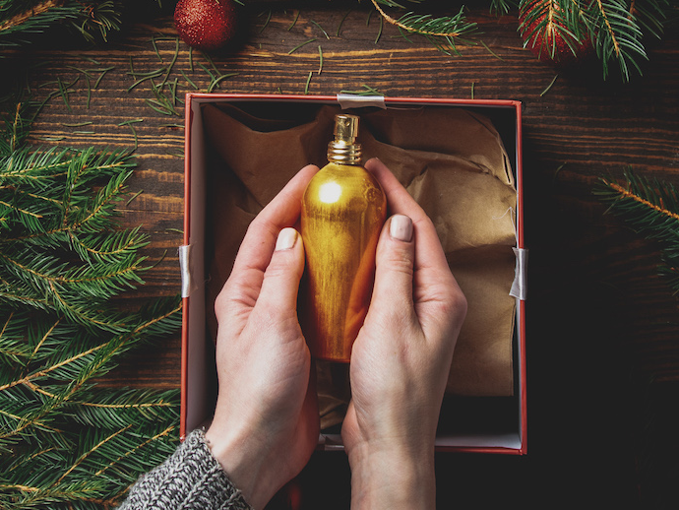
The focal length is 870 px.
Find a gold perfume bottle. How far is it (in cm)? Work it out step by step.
Position in the image: (339, 244)
Edges: (330, 358), (350, 116)
Size in pixels = sqrt((350 - 330)^2 + (358 - 116)^2) = 243 px
Physical size: about 12.7 cm
Distance from the camera = focal length * physical size / size in pixels = 870 * 12.7 / 243 = 45.5 cm
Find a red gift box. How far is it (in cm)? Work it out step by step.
Position in the image: (198, 295)
Edges: (187, 179), (524, 376)
Size in pixels = sqrt((524 - 187)^2 + (376 - 179)^2) = 390 px
Physical size: about 21.5 cm
Distance from the camera = focal length * physical size / size in pixels = 870 * 21.5 / 390 = 48.0 cm
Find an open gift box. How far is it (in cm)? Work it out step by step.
Position in the image: (432, 174)
Edges: (187, 136), (523, 318)
Size in pixels = sqrt((523 - 187)^2 + (318 - 136)^2) = 382 px
Physical size: about 22.2 cm
Distance from the camera = focal length * physical size / size in pixels = 870 * 22.2 / 382 = 50.6 cm
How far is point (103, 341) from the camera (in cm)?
51.3
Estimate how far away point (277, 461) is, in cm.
45.5
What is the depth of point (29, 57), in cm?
54.3
